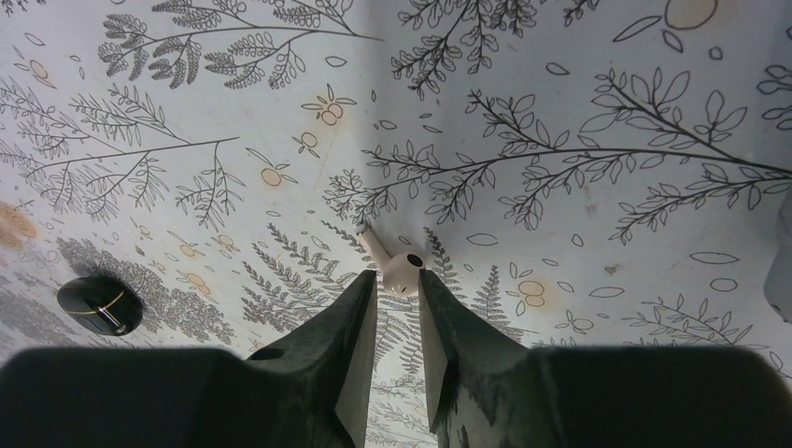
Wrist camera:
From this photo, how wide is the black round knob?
1.9 in.
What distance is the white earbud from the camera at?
6.0 in.
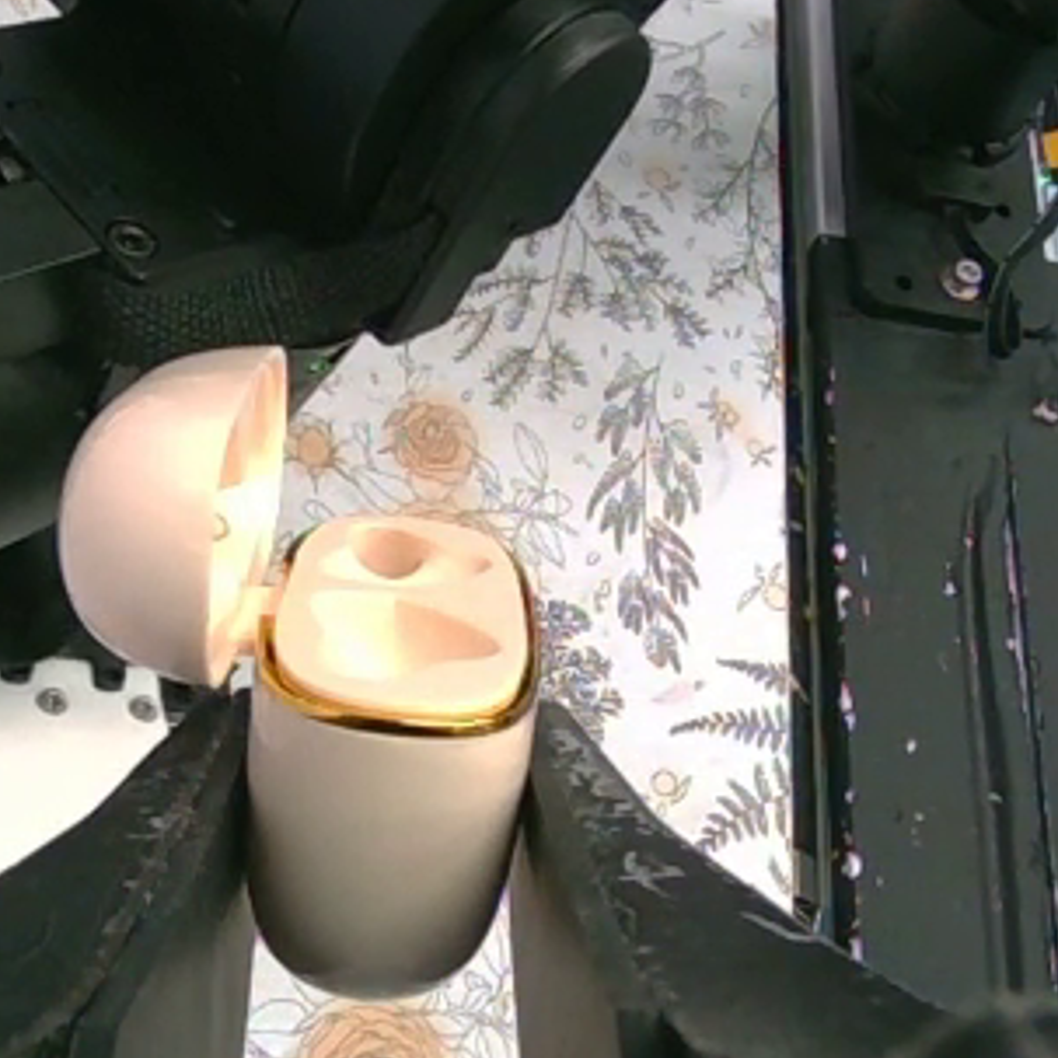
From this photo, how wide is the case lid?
0.6 in.
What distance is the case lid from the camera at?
4.5 in.
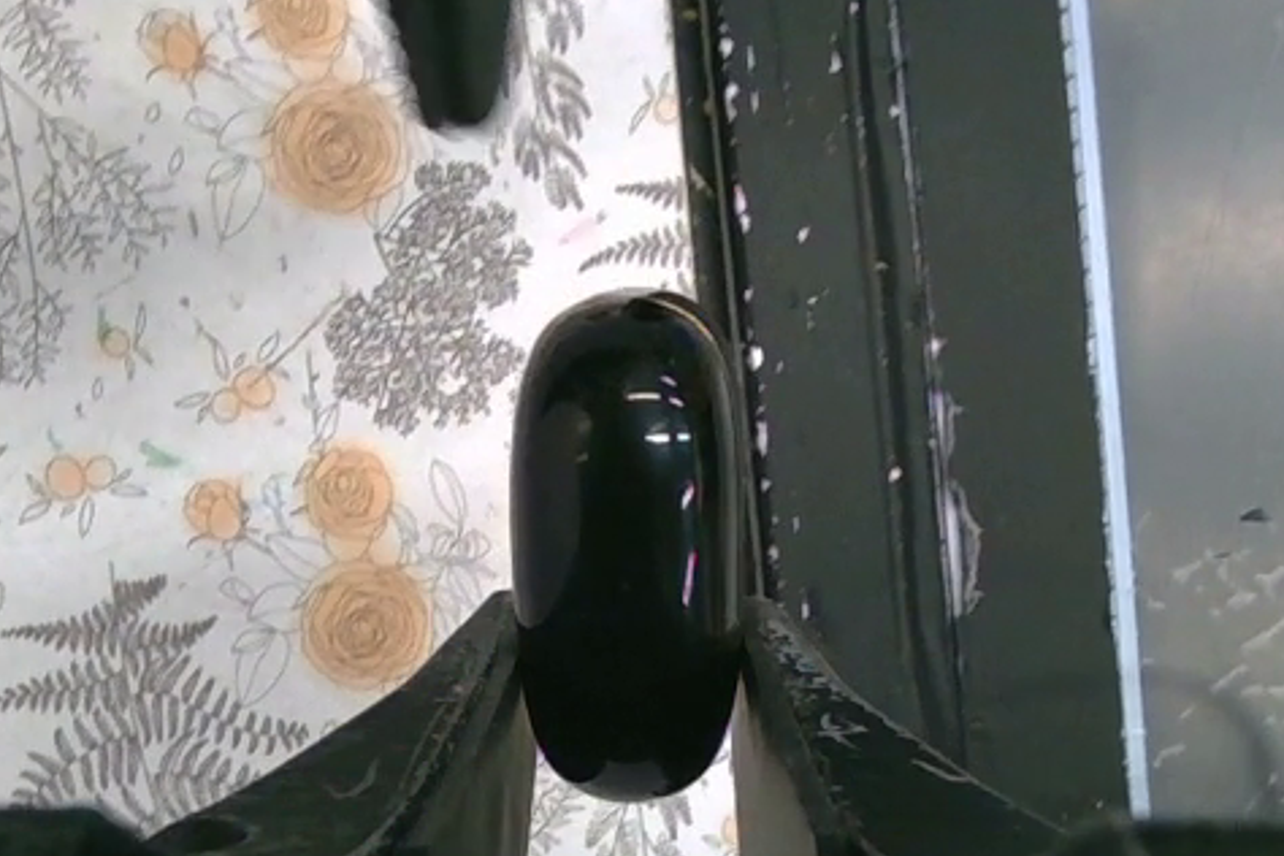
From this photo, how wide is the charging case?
0.9 in.
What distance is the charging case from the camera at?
4.4 in.
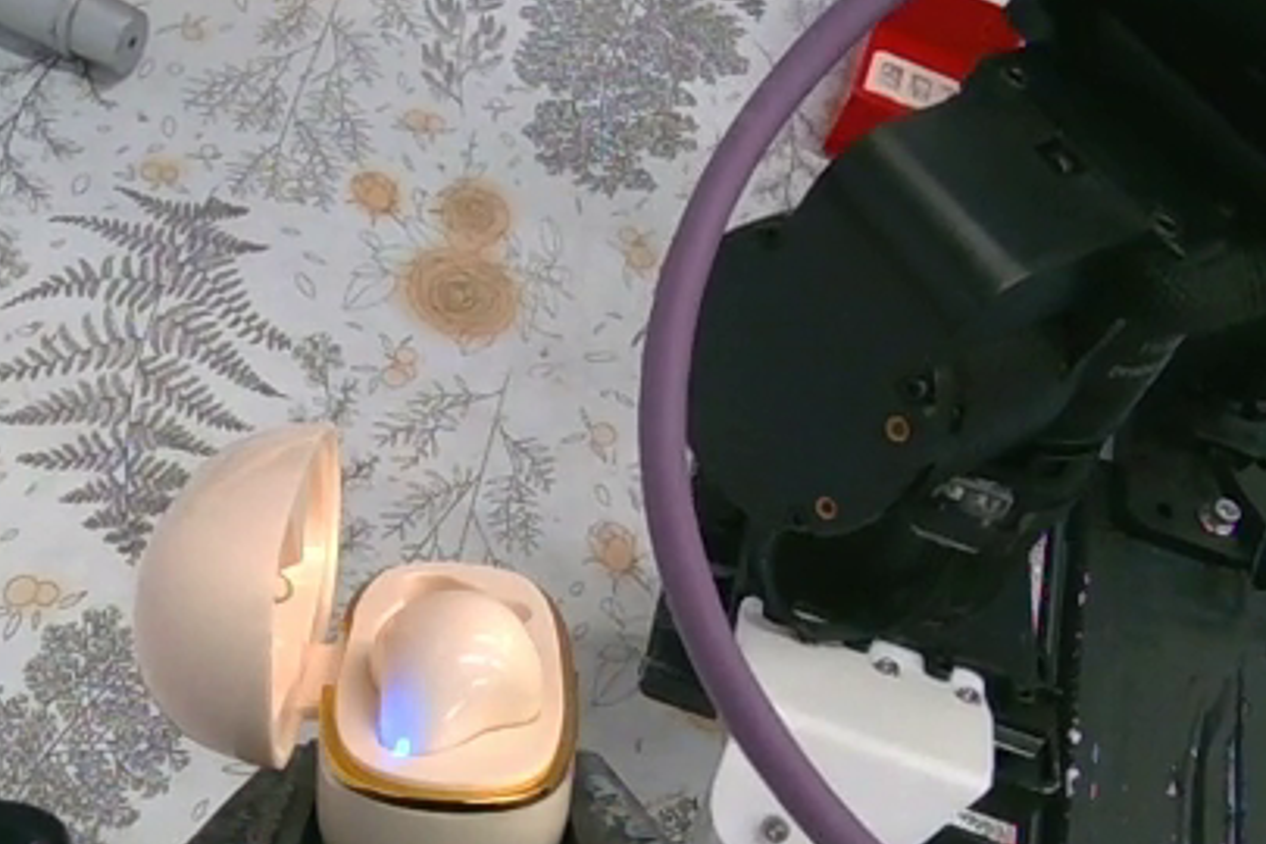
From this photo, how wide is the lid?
0.7 in.
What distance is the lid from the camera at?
4.4 in.
